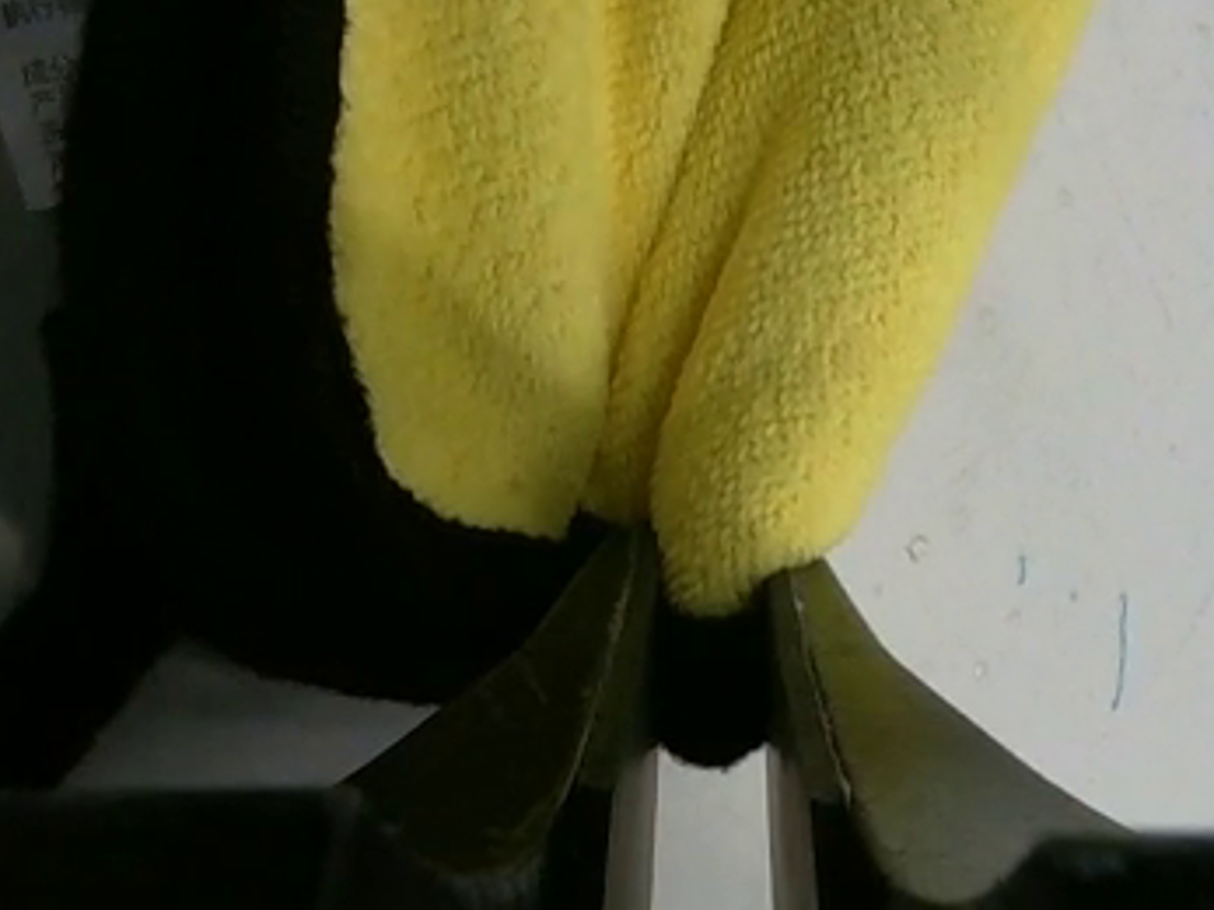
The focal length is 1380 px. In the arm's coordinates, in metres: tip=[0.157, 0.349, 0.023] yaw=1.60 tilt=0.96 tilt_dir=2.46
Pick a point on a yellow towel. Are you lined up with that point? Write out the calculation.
Yellow towel: pixel (697, 64)
Going straight down, the gripper lands at: (606, 530)
Gap right in the picture ≈ -0.002 m
Gap up in the picture ≈ 0.052 m
Picture right, in the arm's axes = (cos(yaw), sin(yaw)) = (cos(1.60), sin(1.60)) = (-0.029, 1.000)
Picture up, in the arm's axes = (-sin(yaw), cos(yaw)) = (-1.000, -0.029)
Move = gap right × picture right + gap up × picture up = -0.002 × (-0.029, 1.000) + 0.052 × (-1.000, -0.029) = (-0.052, -0.004) m
Target = tip + move = (0.157, 0.349) + (-0.052, -0.004) = (0.105, 0.345) m
Length of the move = √((-0.052)² + (-0.004)²) = 0.052 m
Lined up (within 0.02 m)? 0.052 ≥ 0.02, so no
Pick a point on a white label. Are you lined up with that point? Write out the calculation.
White label: pixel (12, 71)
Going straight down, the gripper lands at: (606, 530)
Gap right in the picture ≈ -0.063 m
Gap up in the picture ≈ 0.051 m
Picture right, in the arm's axes = (cos(yaw), sin(yaw)) = (cos(1.60), sin(1.60)) = (-0.029, 1.000)
Picture up, in the arm's axes = (-sin(yaw), cos(yaw)) = (-1.000, -0.029)
Move = gap right × picture right + gap up × picture up = -0.063 × (-0.029, 1.000) + 0.051 × (-1.000, -0.029) = (-0.049, -0.064) m
Target = tip + move = (0.157, 0.349) + (-0.049, -0.064) = (0.108, 0.285) m
Length of the move = √((-0.049)² + (-0.064)²) = 0.081 m
Lined up (within 0.02 m)? 0.081 ≥ 0.02, so no
